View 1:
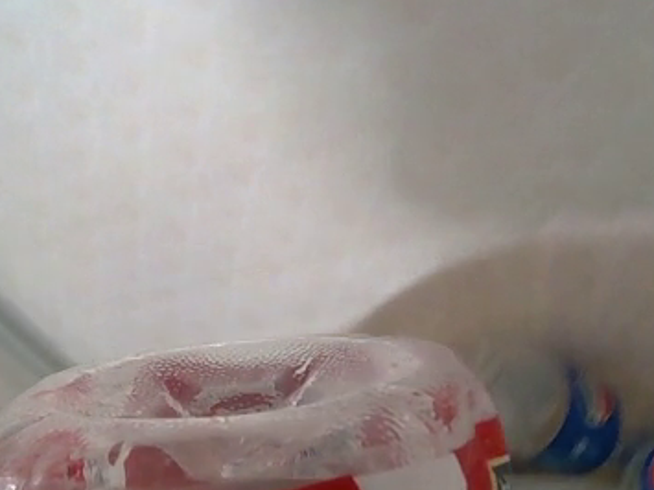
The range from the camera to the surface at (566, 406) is 14.7 in.
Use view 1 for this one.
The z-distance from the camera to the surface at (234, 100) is 21.9 in.
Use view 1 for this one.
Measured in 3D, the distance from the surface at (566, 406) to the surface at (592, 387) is 1.0 in.
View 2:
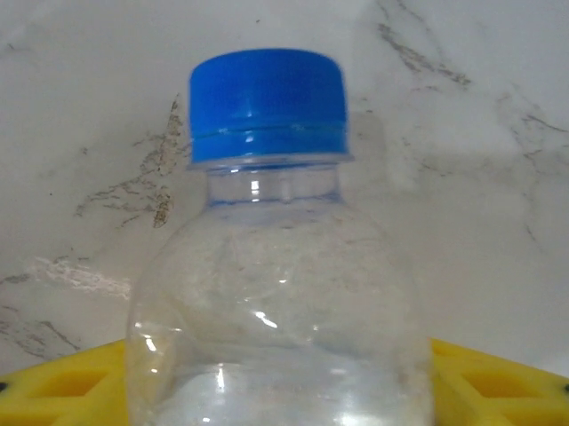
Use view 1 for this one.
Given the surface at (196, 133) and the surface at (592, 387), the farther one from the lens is the surface at (196, 133).
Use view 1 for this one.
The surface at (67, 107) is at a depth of 23.3 in.
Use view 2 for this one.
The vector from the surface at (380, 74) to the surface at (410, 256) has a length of 2.0 in.
